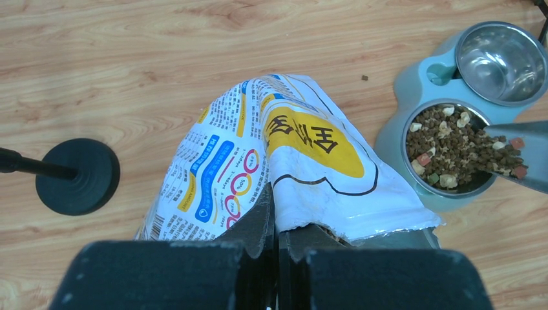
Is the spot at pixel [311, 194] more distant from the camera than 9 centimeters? yep
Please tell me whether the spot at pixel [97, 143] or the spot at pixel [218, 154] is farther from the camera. The spot at pixel [97, 143], by depth.
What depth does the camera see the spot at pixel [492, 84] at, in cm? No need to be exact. Approximately 43 centimeters.
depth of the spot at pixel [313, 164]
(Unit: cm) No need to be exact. About 14 centimeters from the camera.
